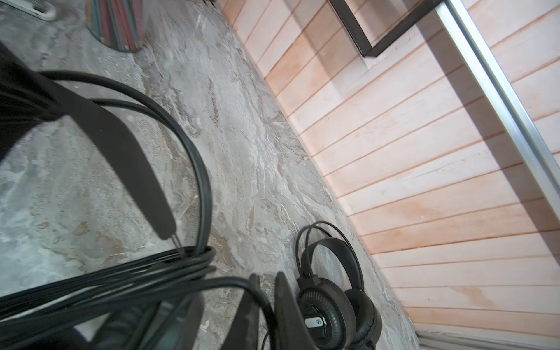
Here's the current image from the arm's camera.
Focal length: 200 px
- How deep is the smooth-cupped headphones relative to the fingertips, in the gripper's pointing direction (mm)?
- 118mm
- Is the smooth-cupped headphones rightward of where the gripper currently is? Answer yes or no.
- Yes
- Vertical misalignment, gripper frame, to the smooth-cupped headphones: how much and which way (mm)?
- Down 245mm
